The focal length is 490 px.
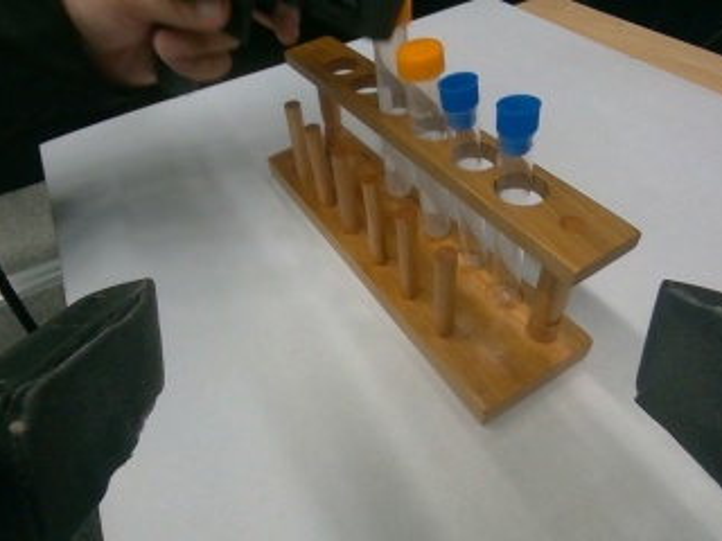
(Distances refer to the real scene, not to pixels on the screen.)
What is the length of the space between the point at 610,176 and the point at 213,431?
29.9cm

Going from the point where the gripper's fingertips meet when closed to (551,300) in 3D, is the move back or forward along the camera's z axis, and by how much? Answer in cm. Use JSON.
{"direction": "forward", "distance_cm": 10.2}

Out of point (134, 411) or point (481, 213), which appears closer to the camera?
point (134, 411)

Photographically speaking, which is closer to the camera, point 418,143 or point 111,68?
point 418,143

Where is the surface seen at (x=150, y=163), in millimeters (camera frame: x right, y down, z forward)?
(-174, -88, 398)

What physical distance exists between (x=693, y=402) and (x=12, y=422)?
0.093 m

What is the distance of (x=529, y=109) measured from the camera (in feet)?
0.599

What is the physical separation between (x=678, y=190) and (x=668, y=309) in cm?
29.5

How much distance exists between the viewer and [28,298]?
46.62 inches

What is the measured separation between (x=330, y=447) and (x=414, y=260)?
97 mm

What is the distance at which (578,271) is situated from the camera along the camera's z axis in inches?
6.94

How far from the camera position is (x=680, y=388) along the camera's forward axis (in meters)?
0.079

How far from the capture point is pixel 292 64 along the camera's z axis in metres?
0.318

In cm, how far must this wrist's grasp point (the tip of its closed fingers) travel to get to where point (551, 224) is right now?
10.7

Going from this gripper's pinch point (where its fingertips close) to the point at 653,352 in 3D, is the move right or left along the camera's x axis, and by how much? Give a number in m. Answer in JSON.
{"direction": "right", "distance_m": 0.043}

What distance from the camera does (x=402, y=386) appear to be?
245 millimetres

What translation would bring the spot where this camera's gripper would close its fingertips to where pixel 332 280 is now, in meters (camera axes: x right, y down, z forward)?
(-0.023, 0.000, 0.184)

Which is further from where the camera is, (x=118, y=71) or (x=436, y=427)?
(x=118, y=71)

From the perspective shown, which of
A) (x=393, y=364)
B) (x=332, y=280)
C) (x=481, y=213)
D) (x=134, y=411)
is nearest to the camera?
(x=134, y=411)

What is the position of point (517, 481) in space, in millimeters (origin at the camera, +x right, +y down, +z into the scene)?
(67, 90, 211)

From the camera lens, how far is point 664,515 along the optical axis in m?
0.198

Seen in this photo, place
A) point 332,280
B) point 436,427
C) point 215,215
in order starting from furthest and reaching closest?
point 215,215 → point 332,280 → point 436,427

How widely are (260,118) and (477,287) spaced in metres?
0.266

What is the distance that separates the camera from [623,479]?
8.21 inches

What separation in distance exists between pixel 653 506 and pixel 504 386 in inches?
2.86

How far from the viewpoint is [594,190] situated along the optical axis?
13.00 inches

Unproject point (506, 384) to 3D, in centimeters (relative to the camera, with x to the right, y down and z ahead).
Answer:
(6.6, 5.2, 22.5)
